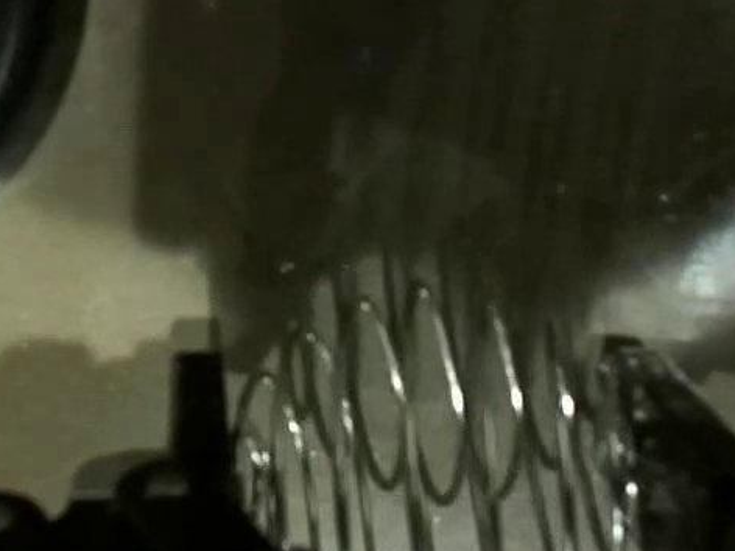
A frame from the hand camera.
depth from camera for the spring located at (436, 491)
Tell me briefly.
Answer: The depth of the spring located at (436, 491) is 7.3 in.
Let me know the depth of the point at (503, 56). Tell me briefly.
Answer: The range from the camera to the point at (503, 56) is 6.8 in.
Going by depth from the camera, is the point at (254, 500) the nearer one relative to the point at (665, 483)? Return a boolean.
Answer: false
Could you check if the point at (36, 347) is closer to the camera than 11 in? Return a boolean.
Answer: true
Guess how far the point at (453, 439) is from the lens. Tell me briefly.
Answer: The camera sees the point at (453, 439) at a depth of 7.2 in.
